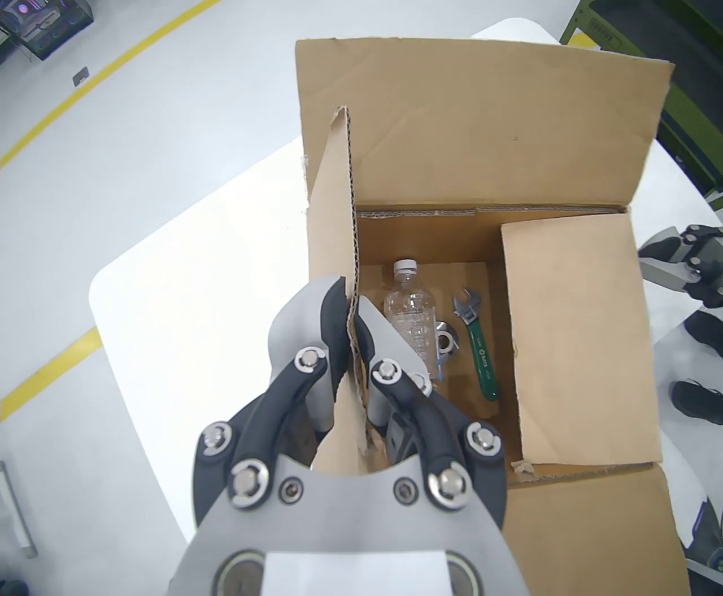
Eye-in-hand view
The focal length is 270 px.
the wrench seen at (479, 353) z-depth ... 34.7 cm
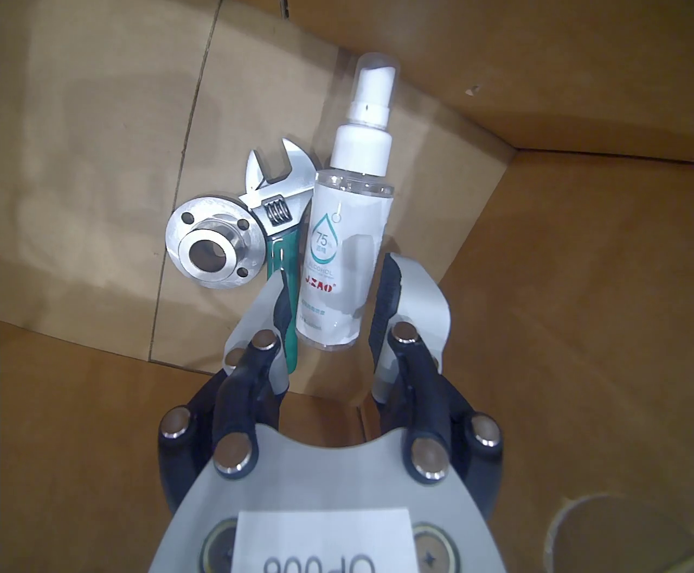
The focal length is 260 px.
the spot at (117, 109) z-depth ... 12.0 cm
